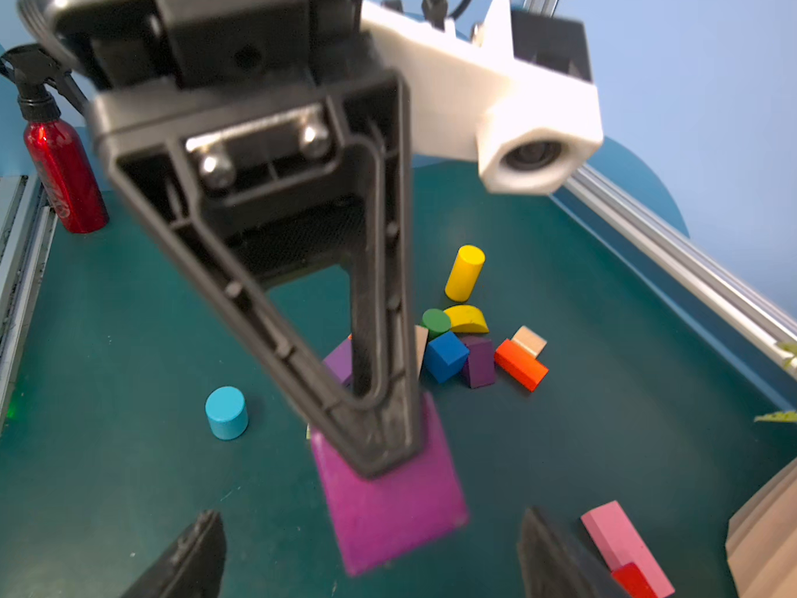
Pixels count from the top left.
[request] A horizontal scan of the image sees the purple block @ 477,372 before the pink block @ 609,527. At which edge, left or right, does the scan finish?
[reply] Right.
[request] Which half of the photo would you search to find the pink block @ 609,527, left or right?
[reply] Right.
